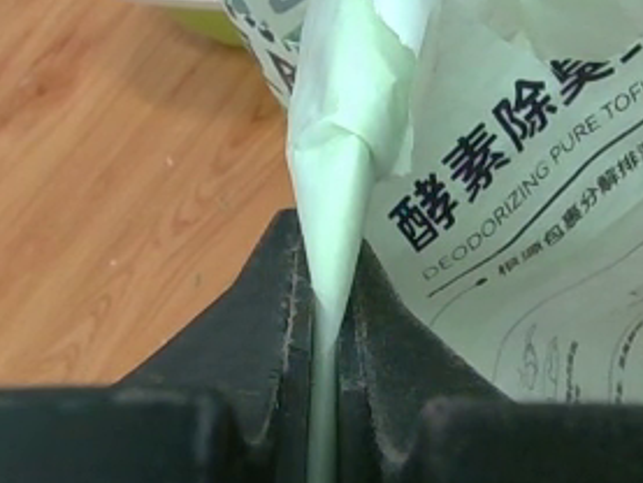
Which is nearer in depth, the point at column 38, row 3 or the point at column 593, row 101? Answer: The point at column 593, row 101.
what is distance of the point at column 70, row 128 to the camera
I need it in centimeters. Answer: 56.7 centimeters.
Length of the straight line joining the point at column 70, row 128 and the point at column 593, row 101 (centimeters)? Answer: 45.5 centimeters.
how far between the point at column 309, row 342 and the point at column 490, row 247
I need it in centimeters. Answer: 8.4 centimeters.
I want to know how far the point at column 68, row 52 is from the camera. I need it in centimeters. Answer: 60.6 centimeters.
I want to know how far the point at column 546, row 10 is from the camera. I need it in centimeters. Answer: 16.0 centimeters.
